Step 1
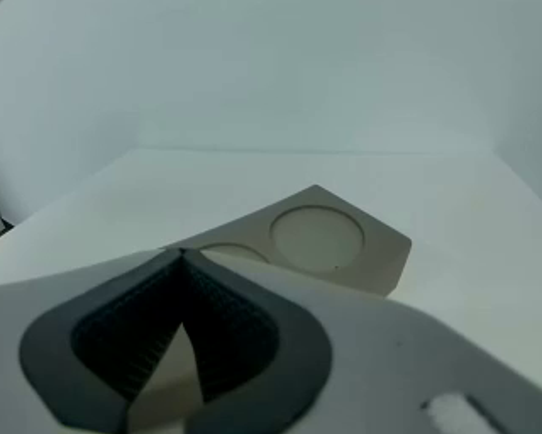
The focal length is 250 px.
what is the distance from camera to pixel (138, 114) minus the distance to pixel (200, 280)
By about 42.1 centimeters.
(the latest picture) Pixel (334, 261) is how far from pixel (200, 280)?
It comes to 13.5 centimeters.
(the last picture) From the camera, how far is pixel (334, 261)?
Its depth is about 21.4 centimeters.
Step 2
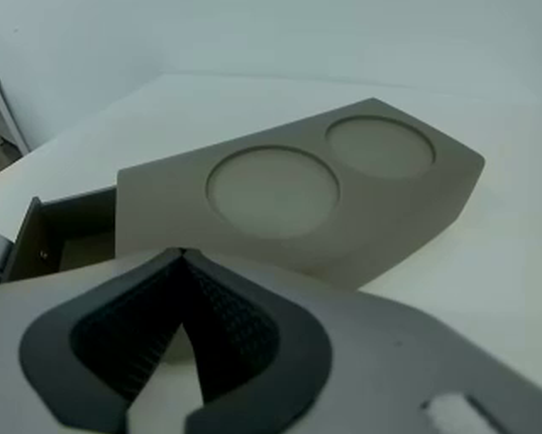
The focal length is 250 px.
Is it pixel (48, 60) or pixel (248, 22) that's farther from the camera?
I'd go with pixel (48, 60).
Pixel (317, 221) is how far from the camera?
The depth is 14.6 centimeters.
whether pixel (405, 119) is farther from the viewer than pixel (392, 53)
Nope
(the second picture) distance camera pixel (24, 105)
I'd estimate 95.4 centimeters.
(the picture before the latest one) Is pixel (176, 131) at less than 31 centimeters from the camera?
Nope
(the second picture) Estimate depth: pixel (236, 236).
It's roughly 14.0 centimeters from the lens.
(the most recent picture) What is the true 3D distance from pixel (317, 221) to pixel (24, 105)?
176.5 centimeters or so.
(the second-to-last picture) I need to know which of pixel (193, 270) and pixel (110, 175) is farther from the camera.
Pixel (110, 175), I'd say.
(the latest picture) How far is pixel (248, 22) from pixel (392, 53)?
That's roughly 26.2 centimeters.
